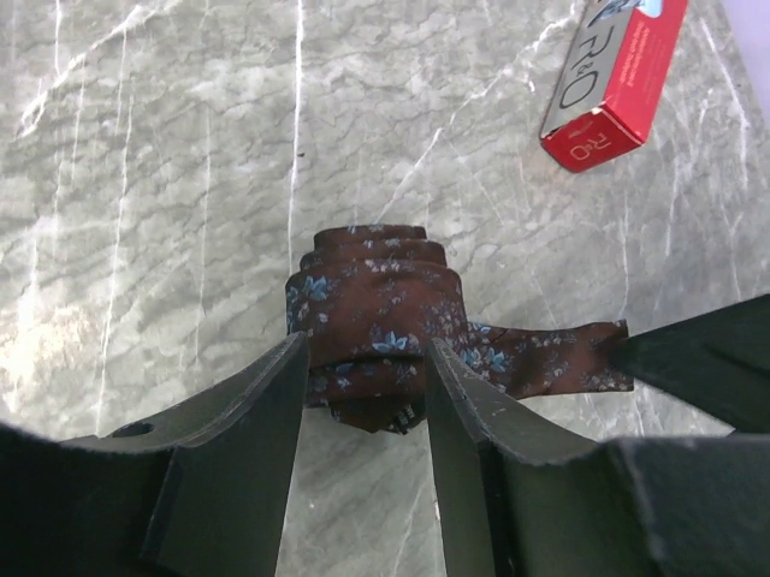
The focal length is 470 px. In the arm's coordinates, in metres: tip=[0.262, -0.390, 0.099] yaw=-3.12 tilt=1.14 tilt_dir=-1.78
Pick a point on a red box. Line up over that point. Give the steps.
Red box: pixel (603, 108)
Where the gripper would land: (326, 354)
Offset right in the picture ≈ 0.153 m
Offset up in the picture ≈ 0.142 m
Picture right, in the arm's axes = (cos(yaw), sin(yaw)) = (cos(-3.12), sin(-3.12)) = (-1.000, -0.022)
Picture up, in the arm's axes = (-sin(yaw), cos(yaw)) = (0.022, -1.000)
Move = offset right × picture right + offset up × picture up = 0.153 × (-1.000, -0.022) + 0.142 × (0.022, -1.000) = (-0.150, -0.145) m
New position = tip + move = (0.262, -0.390) + (-0.150, -0.145) = (0.112, -0.535) m
Distance to move = √((-0.150)² + (-0.145)²) = 0.209 m
Already lined up (within 0.02 m)? 0.209 ≥ 0.02, so no
